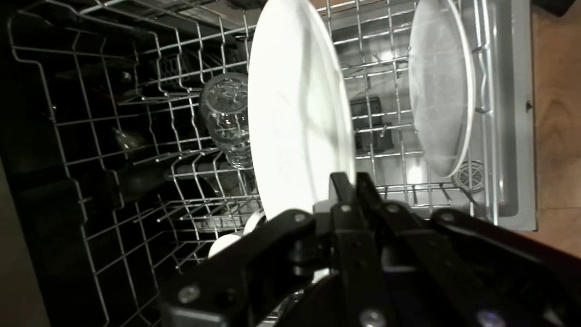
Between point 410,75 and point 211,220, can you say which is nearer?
point 410,75

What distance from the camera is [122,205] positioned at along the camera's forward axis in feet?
1.75

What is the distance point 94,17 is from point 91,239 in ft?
1.03

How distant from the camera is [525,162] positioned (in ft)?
2.47

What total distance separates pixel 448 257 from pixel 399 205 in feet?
0.13

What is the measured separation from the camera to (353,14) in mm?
474

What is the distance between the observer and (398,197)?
51.2 cm

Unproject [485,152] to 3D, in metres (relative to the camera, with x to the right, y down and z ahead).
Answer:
(0.189, -0.011, 0.326)

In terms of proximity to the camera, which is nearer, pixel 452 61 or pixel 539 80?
pixel 452 61

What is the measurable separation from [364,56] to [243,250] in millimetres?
446

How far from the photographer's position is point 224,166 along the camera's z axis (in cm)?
55.1

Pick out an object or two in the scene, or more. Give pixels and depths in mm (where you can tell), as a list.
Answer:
- plate [294,104]
- rack [400,129]: 484 mm

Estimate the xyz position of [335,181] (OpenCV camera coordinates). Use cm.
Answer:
(2.0, 0.8, 15.8)

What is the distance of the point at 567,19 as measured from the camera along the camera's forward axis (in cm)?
83.3

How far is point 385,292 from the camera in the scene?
76mm

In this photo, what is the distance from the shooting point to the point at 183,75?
1.779ft

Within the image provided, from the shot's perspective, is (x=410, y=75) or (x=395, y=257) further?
(x=410, y=75)

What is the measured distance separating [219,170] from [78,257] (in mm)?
236
